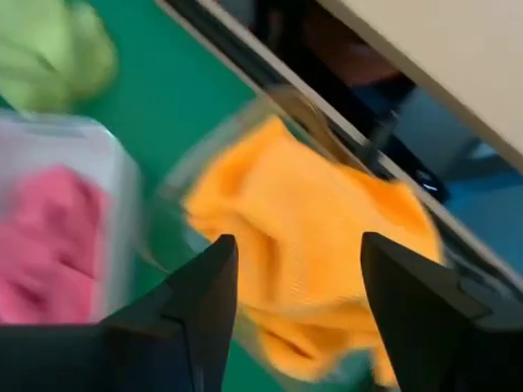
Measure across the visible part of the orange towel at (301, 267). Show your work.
Actual span ≈ 15.8 cm
Endpoints: (260, 345), (354, 170)
Apparent span = √((354 − 260)² + (345 − 170)²) = 199 px
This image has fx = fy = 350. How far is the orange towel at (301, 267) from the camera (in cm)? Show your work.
Distance from the camera = focal length × actual span ÷ apparent span = 350 × 15.8 ÷ 199 = 27.8 cm
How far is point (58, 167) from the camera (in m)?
0.315
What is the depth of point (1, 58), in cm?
33.5
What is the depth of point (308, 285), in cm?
25.2
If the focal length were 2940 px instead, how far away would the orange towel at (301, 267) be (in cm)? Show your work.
Distance from the camera = focal length × actual span ÷ apparent span = 2940 × 15.8 ÷ 199 = 233.4 cm
